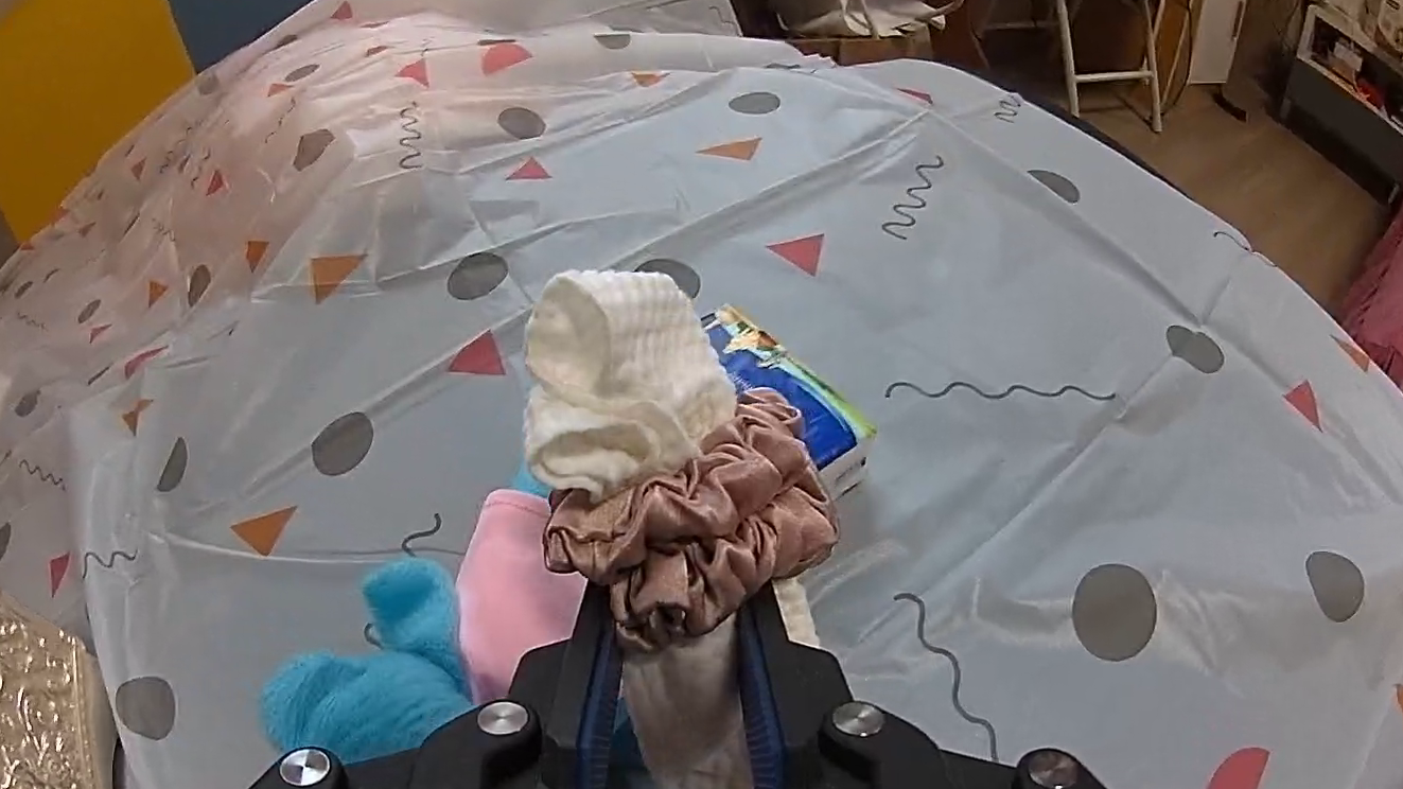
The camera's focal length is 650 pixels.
**Question:** Would the blue fuzzy sock at (373, 660) mostly fit inside a crop of the image's left half?
**Answer:** Yes.

**Question:** Dragging the blue fuzzy sock at (373, 660) to the right in the image: away from the centre or toward the centre?
**Answer:** Toward the centre.

